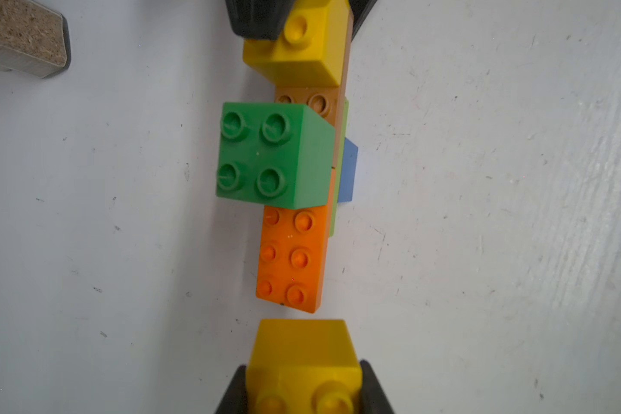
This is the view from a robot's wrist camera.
Prompt: Any idea how wide the green brick located at (276, 138) is, in inches?
Response: 1.5

